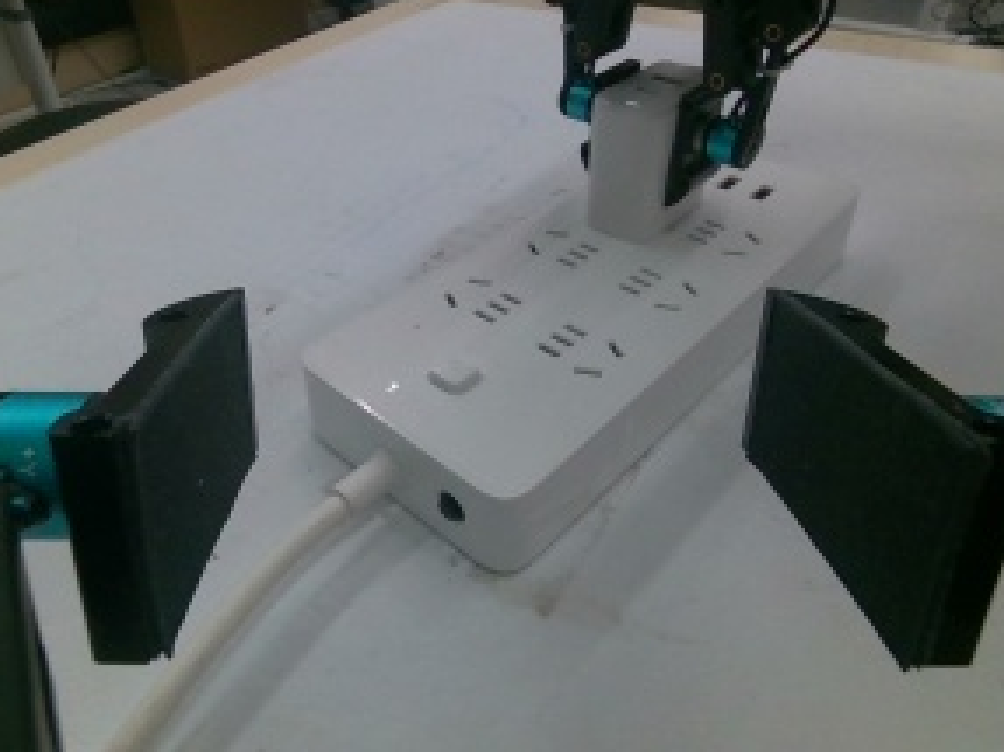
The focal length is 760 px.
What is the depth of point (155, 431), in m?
0.076
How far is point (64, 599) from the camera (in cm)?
19.9
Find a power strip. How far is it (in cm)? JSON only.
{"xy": [519, 376], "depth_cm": 21.6}
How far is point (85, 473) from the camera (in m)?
0.071
